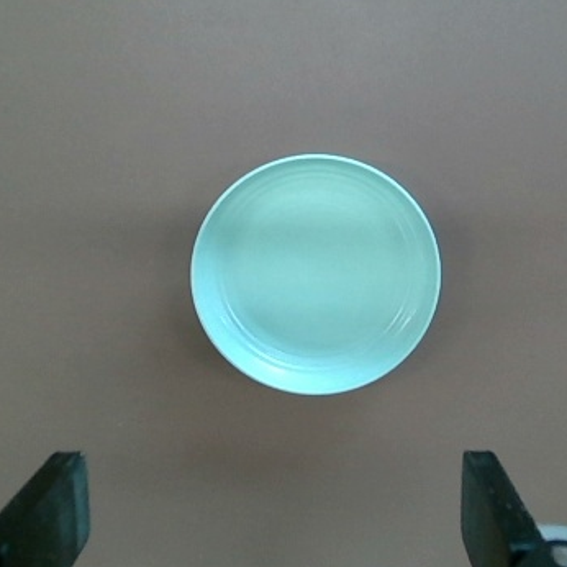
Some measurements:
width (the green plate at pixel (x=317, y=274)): 8 in
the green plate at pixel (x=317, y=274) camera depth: 21 in
